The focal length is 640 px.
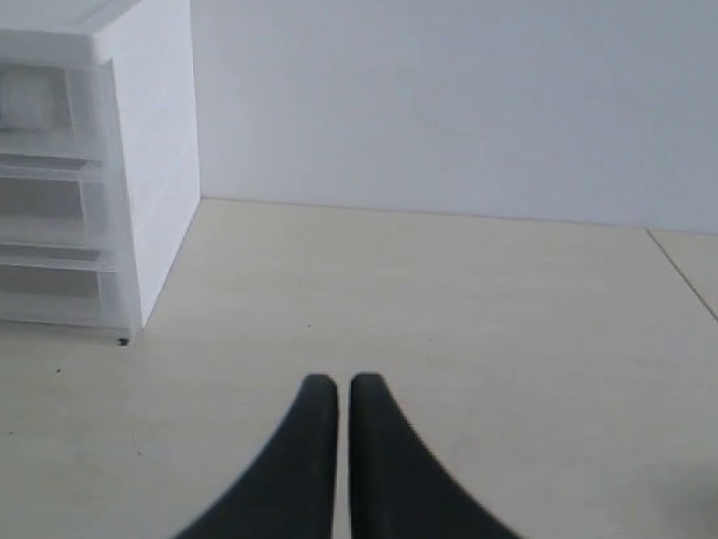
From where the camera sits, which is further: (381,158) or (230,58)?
(381,158)

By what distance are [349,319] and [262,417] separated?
13.2cm

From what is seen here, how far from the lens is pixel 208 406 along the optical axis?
0.459 meters

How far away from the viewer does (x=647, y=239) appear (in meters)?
0.723

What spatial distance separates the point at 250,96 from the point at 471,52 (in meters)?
0.224

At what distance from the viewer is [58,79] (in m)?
0.403

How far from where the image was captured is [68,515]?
1.246 feet

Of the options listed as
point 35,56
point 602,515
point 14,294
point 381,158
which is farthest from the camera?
point 381,158

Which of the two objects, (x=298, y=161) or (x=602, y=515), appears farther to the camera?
(x=298, y=161)

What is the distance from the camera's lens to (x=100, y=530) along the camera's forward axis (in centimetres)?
37.4

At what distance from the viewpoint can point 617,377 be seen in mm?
521

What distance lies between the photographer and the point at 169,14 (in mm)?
524

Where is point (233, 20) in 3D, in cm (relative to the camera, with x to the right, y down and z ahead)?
(-11.9, -23.8, 60.4)

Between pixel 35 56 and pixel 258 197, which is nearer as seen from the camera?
pixel 35 56

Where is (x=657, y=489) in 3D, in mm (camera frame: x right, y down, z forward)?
(197, 144, 432)

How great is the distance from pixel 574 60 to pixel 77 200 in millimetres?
474

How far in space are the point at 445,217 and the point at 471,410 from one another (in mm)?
300

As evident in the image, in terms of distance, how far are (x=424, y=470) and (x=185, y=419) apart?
39.3 cm

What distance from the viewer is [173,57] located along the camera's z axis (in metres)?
0.544

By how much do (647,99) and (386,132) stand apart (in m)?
0.266

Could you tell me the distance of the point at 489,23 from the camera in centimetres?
60.7

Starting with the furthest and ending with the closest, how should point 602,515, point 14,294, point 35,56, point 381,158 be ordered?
point 381,158 → point 14,294 → point 602,515 → point 35,56

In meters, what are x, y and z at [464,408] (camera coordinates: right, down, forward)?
(0.078, 0.103, 0.478)
